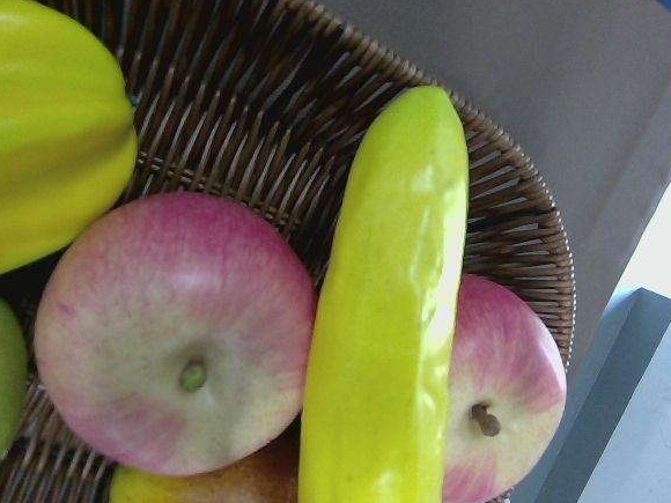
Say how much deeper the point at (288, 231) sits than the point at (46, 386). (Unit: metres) 0.072 meters.
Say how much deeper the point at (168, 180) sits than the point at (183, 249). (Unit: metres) 0.059 meters.
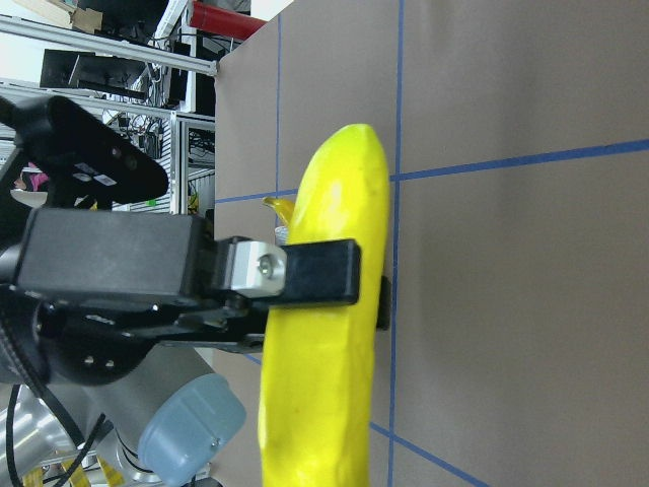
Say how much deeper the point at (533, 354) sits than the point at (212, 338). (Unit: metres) 0.311 meters.
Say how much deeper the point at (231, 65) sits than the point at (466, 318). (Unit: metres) 0.675 meters.
